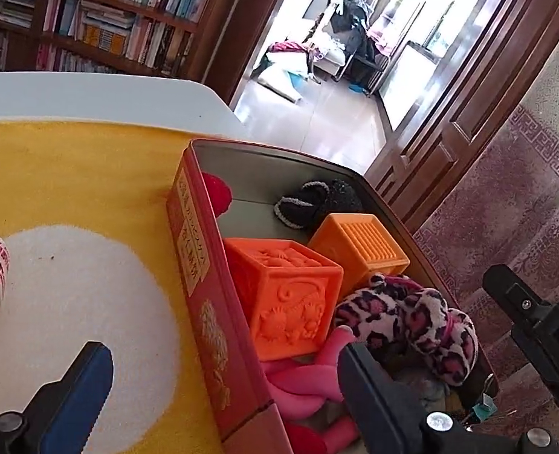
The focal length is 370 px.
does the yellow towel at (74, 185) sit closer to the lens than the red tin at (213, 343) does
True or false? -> False.
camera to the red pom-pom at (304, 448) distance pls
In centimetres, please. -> Somewhere near 15.1 cm.
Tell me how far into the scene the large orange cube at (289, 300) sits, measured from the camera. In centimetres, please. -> Depth: 18.8 cm.
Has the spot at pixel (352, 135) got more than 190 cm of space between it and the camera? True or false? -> True.
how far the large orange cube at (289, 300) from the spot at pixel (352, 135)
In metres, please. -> Estimated: 2.983 m.
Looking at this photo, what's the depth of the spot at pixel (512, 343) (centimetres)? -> Roughly 48.4 cm from the viewpoint.
